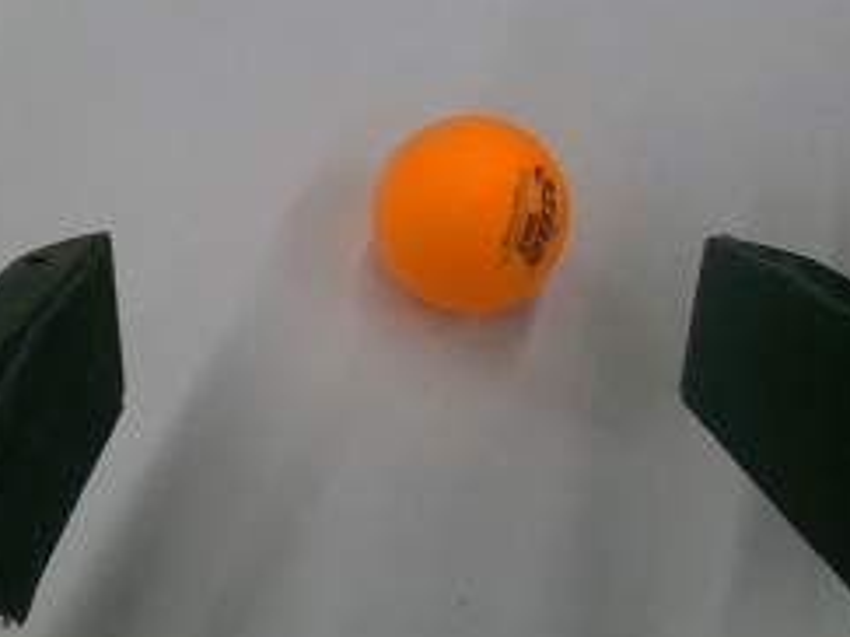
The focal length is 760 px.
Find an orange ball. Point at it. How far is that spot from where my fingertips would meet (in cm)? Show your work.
Where the fingertips would meet: at (393, 283), depth ≈ 11.2 cm
Orange ball: at (470, 204), depth ≈ 14.0 cm
Ahead = object depth − fingertip depth = 14.0 − 11.2 = 2.8 cm
Right of the fingertips ≈ 1.7 cm
Down from the fingertips ≈ -1.4 cm
Distance = √(ahead² + right² + down²) = √(2.8² + 1.7² + (-1.4)²) = 3.6 cm
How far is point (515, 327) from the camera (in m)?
0.170
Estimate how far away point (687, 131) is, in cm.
20.8
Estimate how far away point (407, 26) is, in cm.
20.7
